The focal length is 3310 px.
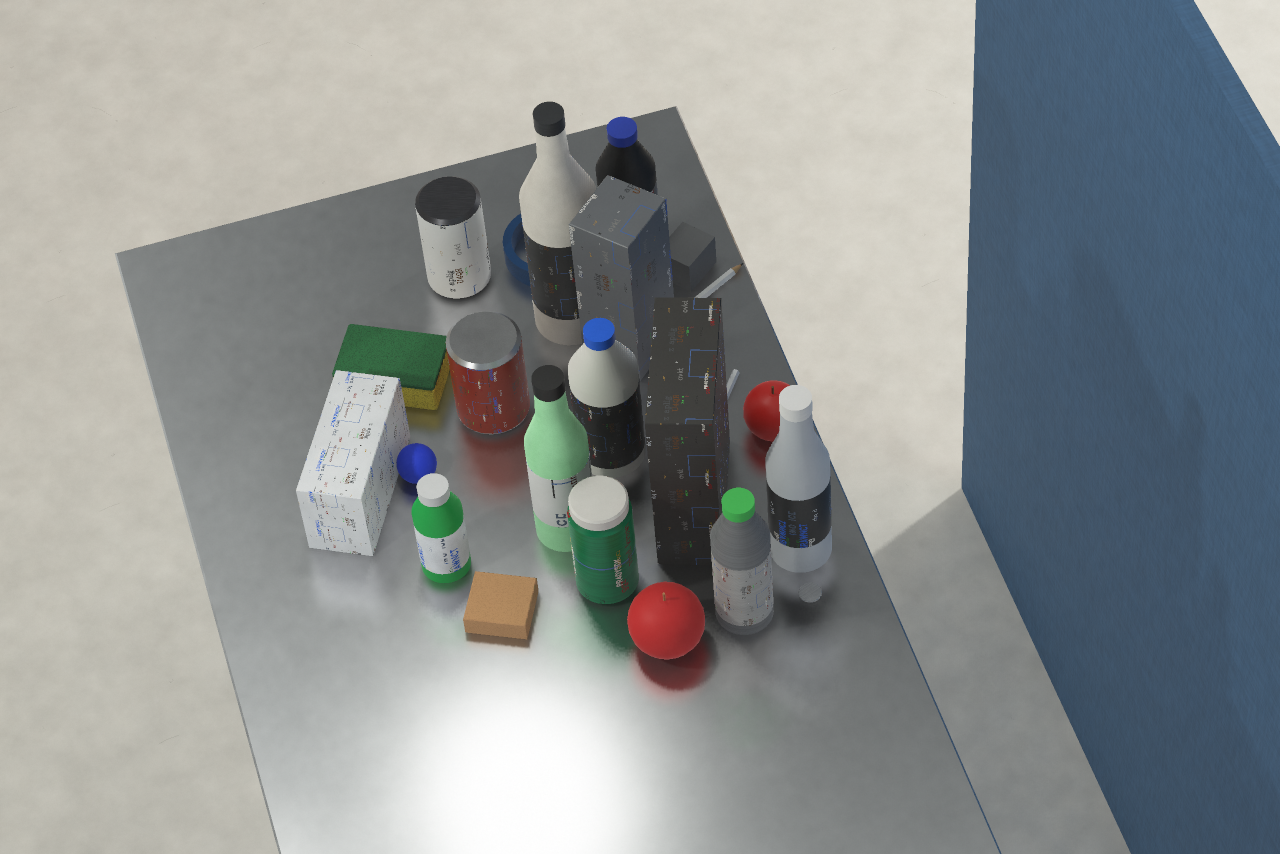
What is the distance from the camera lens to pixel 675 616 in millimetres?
3063

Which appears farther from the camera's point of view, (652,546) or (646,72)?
(646,72)

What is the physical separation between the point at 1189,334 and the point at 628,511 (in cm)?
56.9

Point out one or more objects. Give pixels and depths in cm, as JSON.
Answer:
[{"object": "bottle", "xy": [440, 530], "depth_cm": 311.3}, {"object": "box", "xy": [622, 262], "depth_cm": 318.1}]

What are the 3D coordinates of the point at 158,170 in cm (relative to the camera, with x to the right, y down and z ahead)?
(-68.4, -36.4, 470.0)

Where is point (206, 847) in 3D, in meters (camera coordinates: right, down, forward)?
(-0.524, 0.509, 4.004)

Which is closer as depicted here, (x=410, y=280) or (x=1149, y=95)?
(x=1149, y=95)

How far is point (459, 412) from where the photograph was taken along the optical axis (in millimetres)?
3285

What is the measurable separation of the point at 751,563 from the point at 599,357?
25.5 cm

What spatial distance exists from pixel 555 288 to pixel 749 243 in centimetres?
129.2

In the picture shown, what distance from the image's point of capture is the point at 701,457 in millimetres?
3040

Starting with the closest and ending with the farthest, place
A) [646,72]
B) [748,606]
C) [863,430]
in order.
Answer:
[748,606], [863,430], [646,72]

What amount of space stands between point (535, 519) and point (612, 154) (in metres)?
0.38

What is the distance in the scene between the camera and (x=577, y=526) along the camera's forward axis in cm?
306.7

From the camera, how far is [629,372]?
10.330 ft

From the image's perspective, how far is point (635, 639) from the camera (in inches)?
121.37

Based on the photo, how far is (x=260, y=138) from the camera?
15.507ft

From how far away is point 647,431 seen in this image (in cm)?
301.4
